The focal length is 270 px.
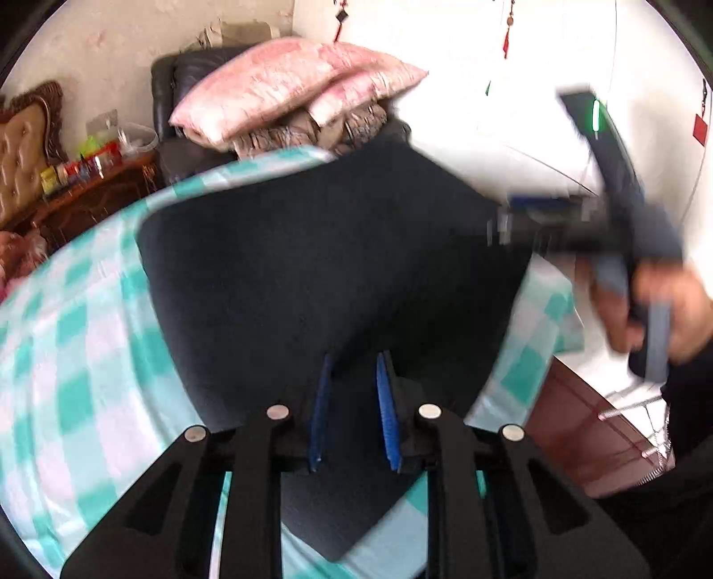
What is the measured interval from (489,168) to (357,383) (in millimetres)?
976

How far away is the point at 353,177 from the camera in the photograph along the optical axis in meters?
0.25

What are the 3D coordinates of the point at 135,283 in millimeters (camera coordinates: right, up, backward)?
(-242, 12, -232)

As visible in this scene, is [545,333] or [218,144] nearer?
[545,333]

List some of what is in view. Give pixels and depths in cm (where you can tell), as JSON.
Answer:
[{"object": "wooden side table", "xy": [89, 195]}, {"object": "padded headboard", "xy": [22, 147]}, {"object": "dark chair", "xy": [178, 89], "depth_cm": 69.7}]

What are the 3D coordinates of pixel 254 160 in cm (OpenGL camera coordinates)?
(-20.7, 27.5, -49.2)

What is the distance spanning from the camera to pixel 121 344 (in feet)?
0.59

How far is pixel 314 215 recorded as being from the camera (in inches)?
8.52

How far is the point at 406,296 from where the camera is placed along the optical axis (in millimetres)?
185

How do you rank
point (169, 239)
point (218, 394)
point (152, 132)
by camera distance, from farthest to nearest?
point (152, 132), point (169, 239), point (218, 394)

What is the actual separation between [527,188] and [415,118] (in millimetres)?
519

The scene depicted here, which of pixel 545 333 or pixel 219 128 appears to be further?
pixel 219 128

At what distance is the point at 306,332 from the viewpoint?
16.5 centimetres

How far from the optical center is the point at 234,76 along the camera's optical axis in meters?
0.54

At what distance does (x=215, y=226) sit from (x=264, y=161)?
363 mm

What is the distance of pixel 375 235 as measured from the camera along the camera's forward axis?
0.688 feet

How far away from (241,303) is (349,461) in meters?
0.12

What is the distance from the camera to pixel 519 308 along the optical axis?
243 millimetres
